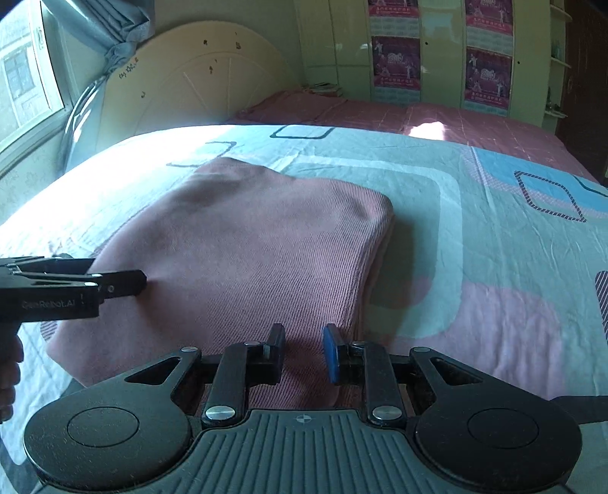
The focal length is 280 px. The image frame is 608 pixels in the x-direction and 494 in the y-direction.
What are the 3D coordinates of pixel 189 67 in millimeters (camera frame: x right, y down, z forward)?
(-539, -917, 1019)

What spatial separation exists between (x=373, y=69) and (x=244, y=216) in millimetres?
2297

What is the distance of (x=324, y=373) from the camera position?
0.128 m

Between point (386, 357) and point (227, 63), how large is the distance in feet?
5.437

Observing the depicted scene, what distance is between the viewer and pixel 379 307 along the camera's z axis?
197mm

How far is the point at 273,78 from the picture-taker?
165.5 cm

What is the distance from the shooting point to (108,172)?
479 mm

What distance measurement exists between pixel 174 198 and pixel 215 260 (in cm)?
10.0

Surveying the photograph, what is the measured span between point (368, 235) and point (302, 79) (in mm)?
2441

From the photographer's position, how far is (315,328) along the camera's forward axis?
0.146 m

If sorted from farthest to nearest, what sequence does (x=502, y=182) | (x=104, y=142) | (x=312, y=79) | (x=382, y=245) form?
(x=312, y=79), (x=104, y=142), (x=502, y=182), (x=382, y=245)

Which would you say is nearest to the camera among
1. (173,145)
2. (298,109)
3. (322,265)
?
(322,265)

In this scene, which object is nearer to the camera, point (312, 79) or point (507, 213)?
point (507, 213)

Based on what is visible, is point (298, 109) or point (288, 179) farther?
point (298, 109)

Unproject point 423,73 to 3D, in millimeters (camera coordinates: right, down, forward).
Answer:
(926, -1478, 1711)

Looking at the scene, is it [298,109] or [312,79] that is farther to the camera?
[312,79]

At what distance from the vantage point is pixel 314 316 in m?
0.158

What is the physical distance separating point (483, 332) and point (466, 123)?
1442mm

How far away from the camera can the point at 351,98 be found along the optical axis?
211.3 centimetres

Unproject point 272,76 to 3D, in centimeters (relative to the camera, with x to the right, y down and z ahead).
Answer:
(-22.2, -127.5, 162.9)

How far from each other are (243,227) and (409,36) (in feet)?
7.541

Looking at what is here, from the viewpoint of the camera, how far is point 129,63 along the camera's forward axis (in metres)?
0.738

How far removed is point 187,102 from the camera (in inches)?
42.81
